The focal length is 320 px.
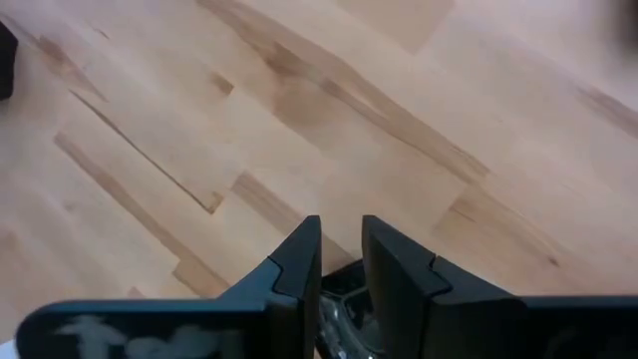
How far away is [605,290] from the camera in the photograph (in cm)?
19.0

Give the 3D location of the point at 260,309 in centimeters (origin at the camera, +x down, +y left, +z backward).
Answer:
(1.4, 0.6, -3.4)

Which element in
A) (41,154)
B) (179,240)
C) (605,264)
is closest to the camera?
(605,264)

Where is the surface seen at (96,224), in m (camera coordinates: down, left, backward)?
(0.039, 0.182, -0.264)

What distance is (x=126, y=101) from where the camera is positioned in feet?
0.85

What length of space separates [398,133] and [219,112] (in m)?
0.13

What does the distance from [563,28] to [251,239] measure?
0.801ft

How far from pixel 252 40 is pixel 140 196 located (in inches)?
5.91

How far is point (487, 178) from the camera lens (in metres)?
0.20

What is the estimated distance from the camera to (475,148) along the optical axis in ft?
0.68

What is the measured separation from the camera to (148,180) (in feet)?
0.84

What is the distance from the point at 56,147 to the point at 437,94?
30.8 cm

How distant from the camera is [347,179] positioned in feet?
0.73

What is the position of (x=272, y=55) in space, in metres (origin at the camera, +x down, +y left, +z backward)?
(-0.088, 0.033, -0.235)

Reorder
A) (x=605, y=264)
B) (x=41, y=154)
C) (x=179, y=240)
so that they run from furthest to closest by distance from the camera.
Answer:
(x=41, y=154), (x=179, y=240), (x=605, y=264)

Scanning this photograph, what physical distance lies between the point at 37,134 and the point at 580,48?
1.351 ft

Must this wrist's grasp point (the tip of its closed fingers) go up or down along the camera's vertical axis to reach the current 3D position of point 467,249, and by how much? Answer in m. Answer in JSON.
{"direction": "down", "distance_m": 0.028}

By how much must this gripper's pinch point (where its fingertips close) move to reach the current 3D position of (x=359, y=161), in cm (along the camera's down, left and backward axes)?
(-2.9, -1.7, -11.2)

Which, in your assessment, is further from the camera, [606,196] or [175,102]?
[175,102]

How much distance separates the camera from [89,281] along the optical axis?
0.27m

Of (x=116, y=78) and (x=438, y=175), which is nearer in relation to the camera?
(x=438, y=175)

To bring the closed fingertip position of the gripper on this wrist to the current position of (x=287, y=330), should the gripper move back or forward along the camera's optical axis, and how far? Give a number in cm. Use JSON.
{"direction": "back", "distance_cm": 6.4}

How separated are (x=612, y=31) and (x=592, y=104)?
1.72 inches

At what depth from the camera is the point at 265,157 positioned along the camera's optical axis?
0.23 meters

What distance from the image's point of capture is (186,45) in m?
0.25

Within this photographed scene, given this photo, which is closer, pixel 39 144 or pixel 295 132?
pixel 295 132

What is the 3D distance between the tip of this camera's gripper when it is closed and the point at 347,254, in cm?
11.9
